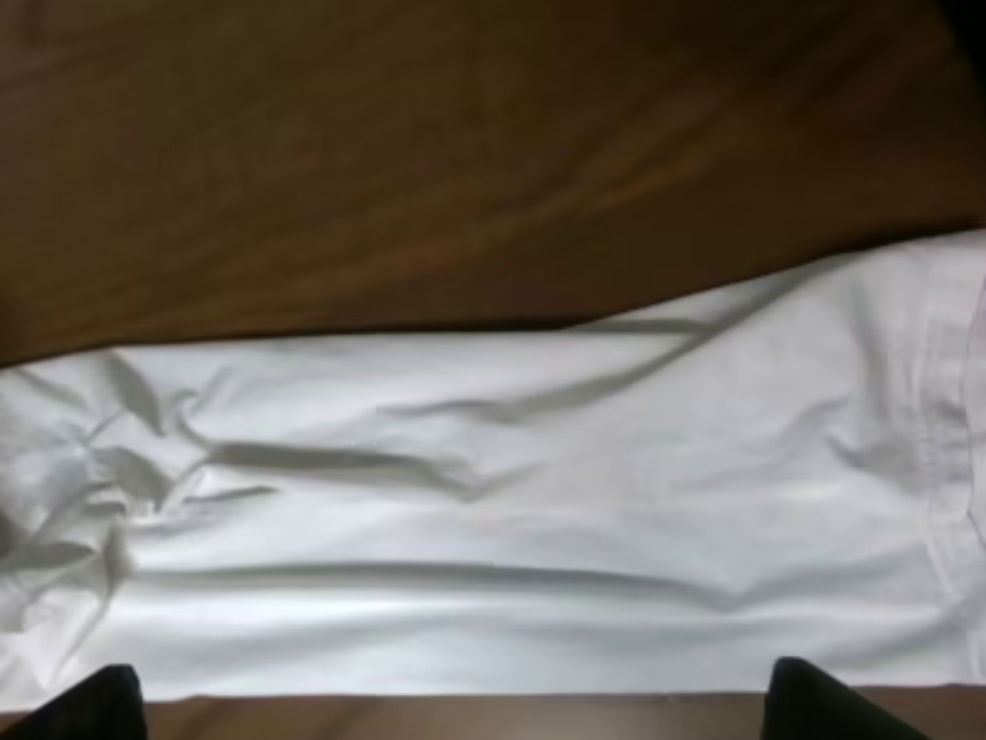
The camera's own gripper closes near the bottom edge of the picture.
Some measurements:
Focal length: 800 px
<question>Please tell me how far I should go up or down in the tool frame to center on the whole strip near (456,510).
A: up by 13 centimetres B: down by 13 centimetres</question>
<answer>B: down by 13 centimetres</answer>
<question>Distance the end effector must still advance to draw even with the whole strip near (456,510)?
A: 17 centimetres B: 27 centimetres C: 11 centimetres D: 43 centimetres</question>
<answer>B: 27 centimetres</answer>
